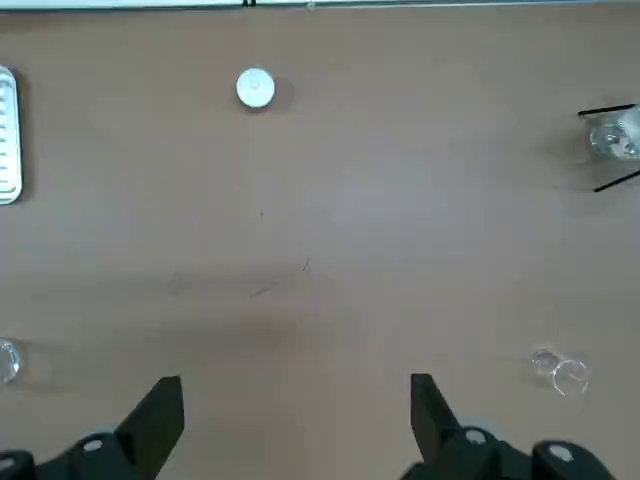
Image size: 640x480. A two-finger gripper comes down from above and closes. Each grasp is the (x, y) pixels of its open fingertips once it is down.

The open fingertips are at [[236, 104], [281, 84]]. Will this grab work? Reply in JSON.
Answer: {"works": true}

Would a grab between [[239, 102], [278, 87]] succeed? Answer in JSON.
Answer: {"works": true}

